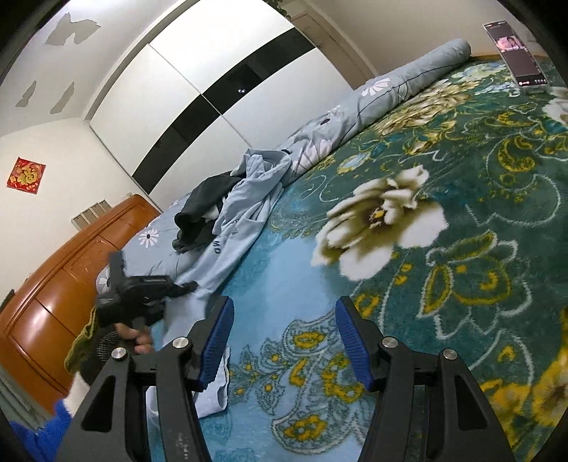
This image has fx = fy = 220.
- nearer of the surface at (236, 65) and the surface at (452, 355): surface at (452, 355)
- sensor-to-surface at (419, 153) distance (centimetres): 22.6
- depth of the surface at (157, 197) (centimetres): 187.6
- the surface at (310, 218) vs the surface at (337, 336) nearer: surface at (337, 336)
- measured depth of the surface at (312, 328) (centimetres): 16.5
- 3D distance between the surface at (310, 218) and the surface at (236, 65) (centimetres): 184.9
